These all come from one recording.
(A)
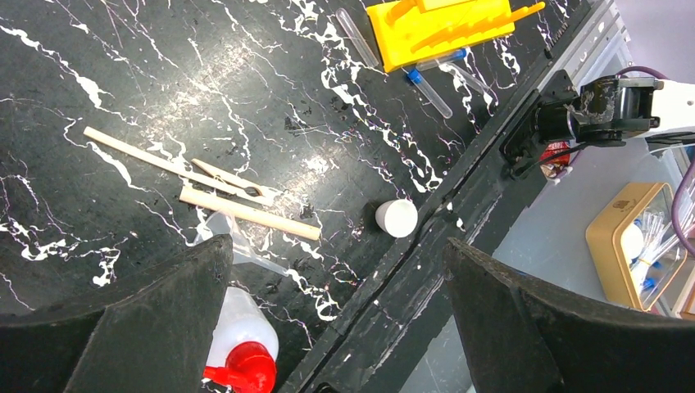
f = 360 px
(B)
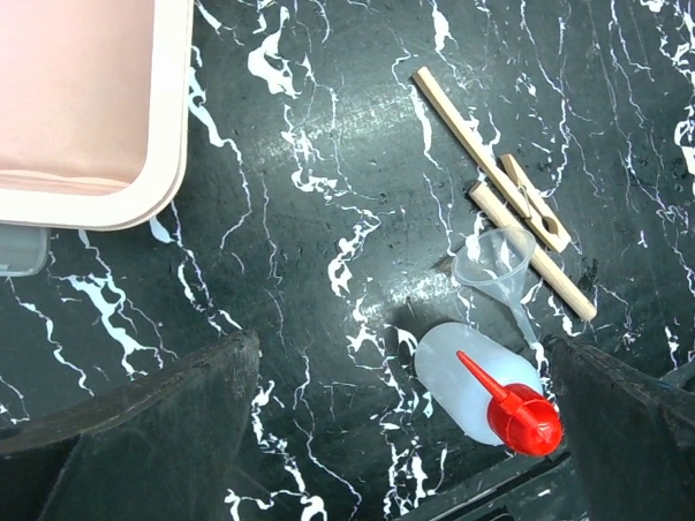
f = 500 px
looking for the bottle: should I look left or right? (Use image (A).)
left
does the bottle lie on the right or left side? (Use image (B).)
right
